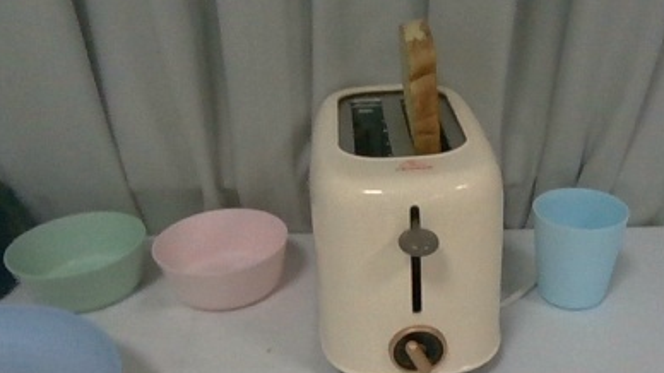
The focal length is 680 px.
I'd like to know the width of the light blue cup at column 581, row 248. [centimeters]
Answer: 6.7
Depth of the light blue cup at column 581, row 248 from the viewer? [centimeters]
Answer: 53.5
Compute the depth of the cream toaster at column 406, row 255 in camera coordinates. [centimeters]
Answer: 42.8
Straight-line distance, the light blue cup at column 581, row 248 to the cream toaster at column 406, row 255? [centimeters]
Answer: 17.7
